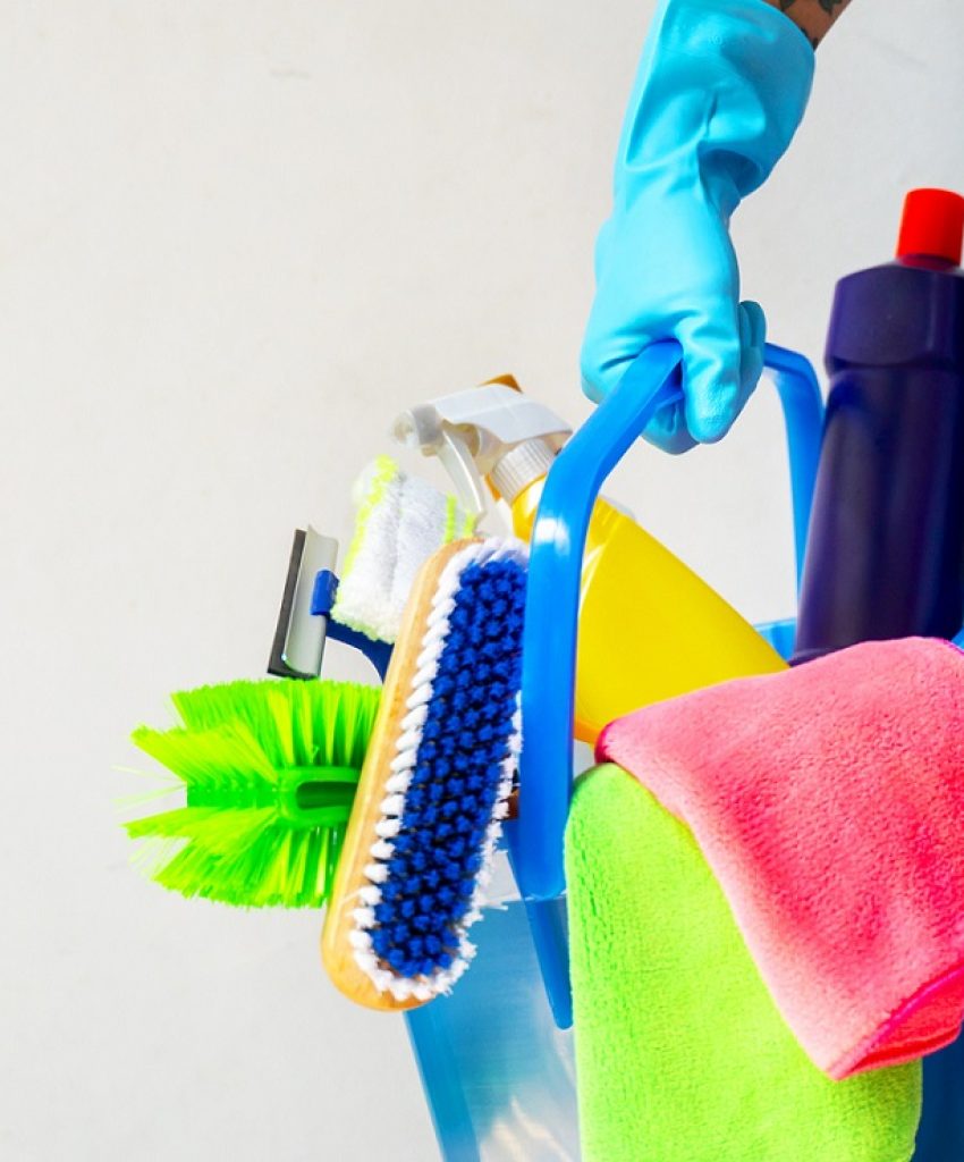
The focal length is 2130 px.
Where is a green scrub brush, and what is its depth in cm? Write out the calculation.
Pixel: (258, 789)
Edges: (184, 893), (332, 682)
Size in the image = sqrt((332 - 184)**2 + (893 - 682)**2) = 258 px
Physical size ~ 9.9 cm
Depth = focal length * physical size / size in the image = 2130 * 9.9 / 258 = 81.7 cm
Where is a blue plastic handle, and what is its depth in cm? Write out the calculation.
Pixel: (565, 582)
Edges: (523, 893), (769, 345)
Size in the image = sqrt((769 - 523)**2 + (893 - 345)**2) = 601 px
Physical size ~ 23.3 cm
Depth = focal length * physical size / size in the image = 2130 * 23.3 / 601 = 82.6 cm
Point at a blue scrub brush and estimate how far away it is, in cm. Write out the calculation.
Pixel: (433, 782)
Edges: (381, 1009), (492, 538)
Size in the image = sqrt((492 - 381)**2 + (1009 - 538)**2) = 484 px
Physical size ~ 18.3 cm
Depth = focal length * physical size / size in the image = 2130 * 18.3 / 484 = 80.5 cm
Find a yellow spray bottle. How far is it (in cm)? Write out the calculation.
Pixel: (618, 562)
Edges: (444, 397), (702, 683)
Size in the image = sqrt((702 - 444)**2 + (683 - 397)**2) = 385 px
Physical size ~ 17.7 cm
Depth = focal length * physical size / size in the image = 2130 * 17.7 / 385 = 97.9 cm
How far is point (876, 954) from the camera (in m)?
0.776
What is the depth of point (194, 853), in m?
0.813
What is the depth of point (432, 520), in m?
0.982
